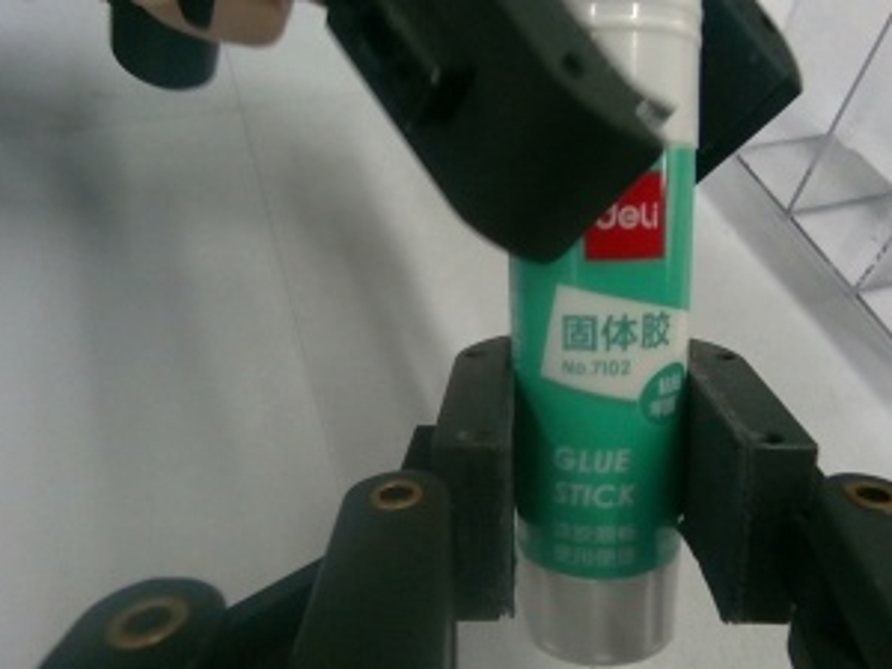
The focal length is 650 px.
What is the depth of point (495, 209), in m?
0.073
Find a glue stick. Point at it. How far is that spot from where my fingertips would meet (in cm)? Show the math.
Where the fingertips would meet: pixel (588, 393), depth ≈ 11.2 cm
Glue stick: pixel (602, 301), depth ≈ 7.4 cm
Forward = object depth − fingertip depth = 7.4 − 11.2 = -3.8 cm
Right of the fingertips ≈ -0.1 cm
Down from the fingertips ≈ -1.3 cm
Straight-line distance = √(forward² + right² + down²) = √((-3.8)² + (-0.1)² + (-1.3)²) = 4.0 cm
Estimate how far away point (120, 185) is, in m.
0.217
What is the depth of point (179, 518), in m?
0.154
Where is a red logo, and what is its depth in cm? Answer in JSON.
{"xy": [628, 230], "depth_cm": 7.3}
